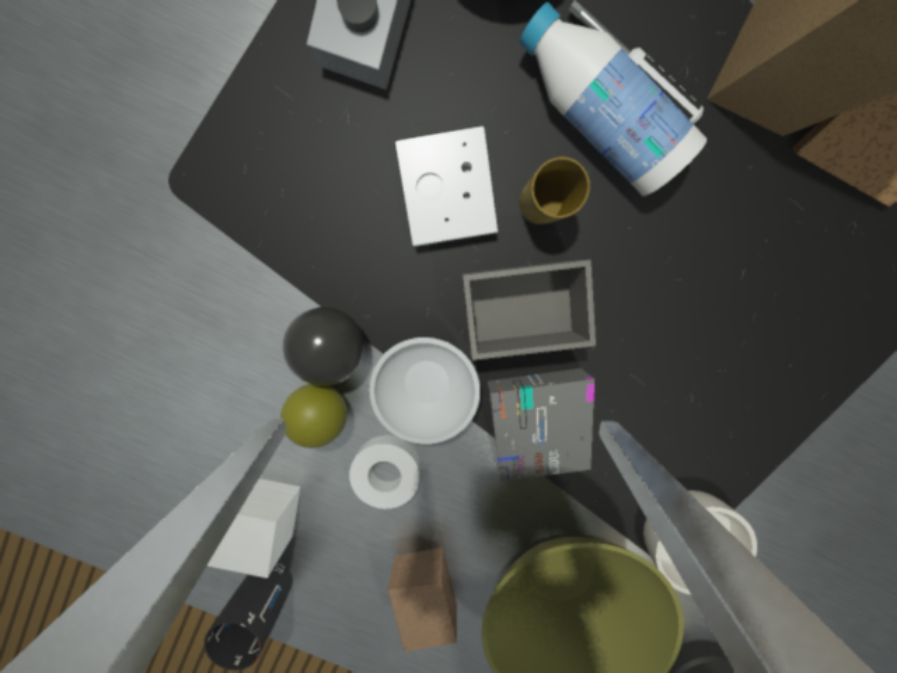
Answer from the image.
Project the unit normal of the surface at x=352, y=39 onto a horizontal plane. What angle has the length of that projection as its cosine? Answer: ~89 deg.
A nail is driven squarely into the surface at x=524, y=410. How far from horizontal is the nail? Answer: ~70 deg.
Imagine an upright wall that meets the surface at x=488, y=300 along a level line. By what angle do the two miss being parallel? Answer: ~90 deg.
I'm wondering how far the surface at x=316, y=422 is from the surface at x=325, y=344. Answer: ~0.070 metres.
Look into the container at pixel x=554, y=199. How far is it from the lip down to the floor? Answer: ~0.064 metres.
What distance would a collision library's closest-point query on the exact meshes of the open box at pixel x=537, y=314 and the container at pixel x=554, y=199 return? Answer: ~0.033 metres.
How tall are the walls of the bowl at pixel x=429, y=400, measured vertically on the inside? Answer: ~0.029 metres.
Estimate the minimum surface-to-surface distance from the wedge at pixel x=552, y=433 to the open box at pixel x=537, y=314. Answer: ~0.033 metres.
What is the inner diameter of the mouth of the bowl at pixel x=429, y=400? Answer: ~0.087 metres.
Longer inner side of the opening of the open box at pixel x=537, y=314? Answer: ~0.089 metres.
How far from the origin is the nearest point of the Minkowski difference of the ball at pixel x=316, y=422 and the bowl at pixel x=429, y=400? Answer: ~0.026 metres.
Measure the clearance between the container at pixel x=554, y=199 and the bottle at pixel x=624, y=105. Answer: ~0.034 metres.
